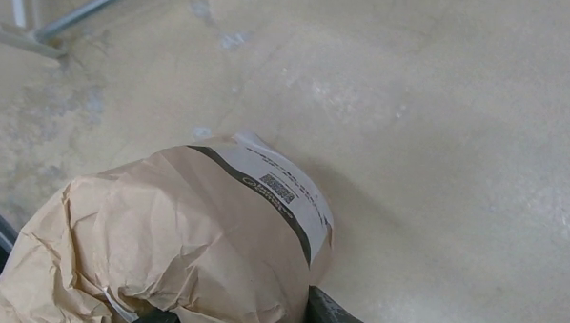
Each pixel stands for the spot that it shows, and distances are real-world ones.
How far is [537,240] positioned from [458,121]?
2.93 inches

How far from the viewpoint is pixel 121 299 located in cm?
10.1

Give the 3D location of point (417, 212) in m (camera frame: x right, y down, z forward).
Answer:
(0.076, 0.030, 0.244)

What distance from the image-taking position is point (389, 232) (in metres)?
0.249

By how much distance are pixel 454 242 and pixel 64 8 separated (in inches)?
13.89

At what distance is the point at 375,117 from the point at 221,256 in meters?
0.176

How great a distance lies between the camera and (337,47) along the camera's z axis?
262 millimetres

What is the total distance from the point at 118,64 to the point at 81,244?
0.252m

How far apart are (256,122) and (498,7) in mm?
152

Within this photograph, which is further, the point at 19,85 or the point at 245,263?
the point at 19,85

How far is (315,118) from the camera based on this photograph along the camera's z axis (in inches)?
10.49

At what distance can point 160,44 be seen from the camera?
31.1 centimetres

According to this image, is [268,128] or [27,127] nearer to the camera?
[268,128]

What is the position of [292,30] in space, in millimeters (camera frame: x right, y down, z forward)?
(4, -84, 273)

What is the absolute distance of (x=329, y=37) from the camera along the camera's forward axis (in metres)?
0.264

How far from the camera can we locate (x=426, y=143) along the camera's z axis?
9.55 inches

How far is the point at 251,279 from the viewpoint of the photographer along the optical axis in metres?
0.098

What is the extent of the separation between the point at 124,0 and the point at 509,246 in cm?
31.6

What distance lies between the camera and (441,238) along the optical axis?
0.239 meters

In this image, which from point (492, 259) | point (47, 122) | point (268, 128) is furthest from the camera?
point (47, 122)

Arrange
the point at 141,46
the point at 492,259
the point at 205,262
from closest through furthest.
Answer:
the point at 205,262
the point at 492,259
the point at 141,46

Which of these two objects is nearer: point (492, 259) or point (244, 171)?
point (244, 171)

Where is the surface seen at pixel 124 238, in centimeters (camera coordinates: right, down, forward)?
(-4.1, 2.0, 10.2)
